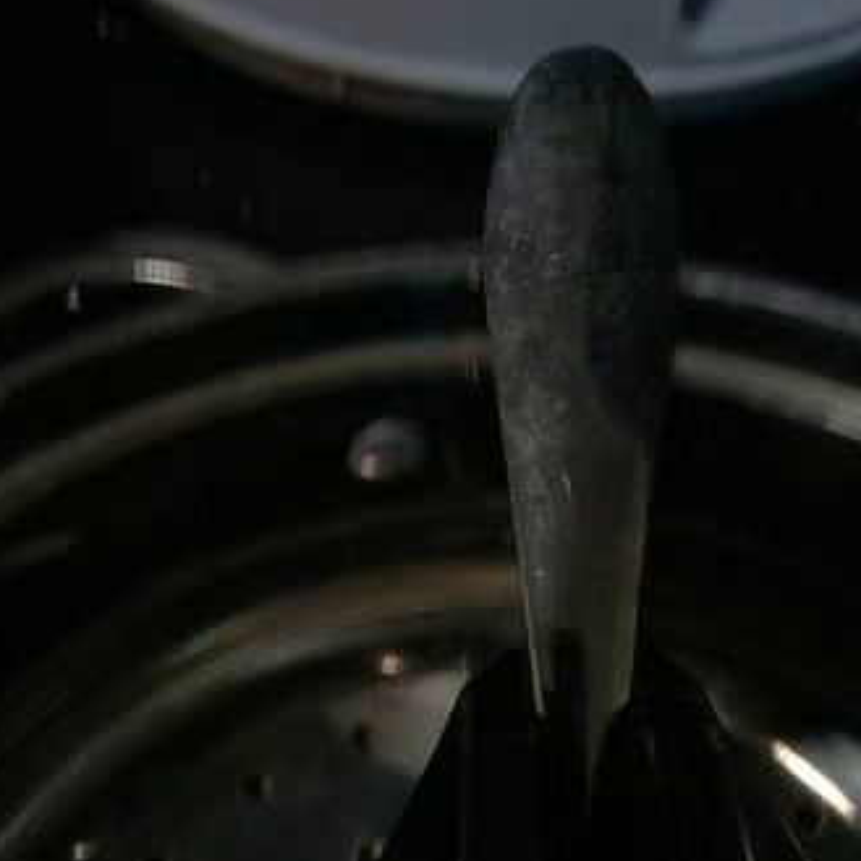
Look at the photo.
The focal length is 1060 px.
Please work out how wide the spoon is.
0.017 m
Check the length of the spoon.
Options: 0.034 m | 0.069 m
0.069 m
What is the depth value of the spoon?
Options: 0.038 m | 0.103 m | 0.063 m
0.103 m
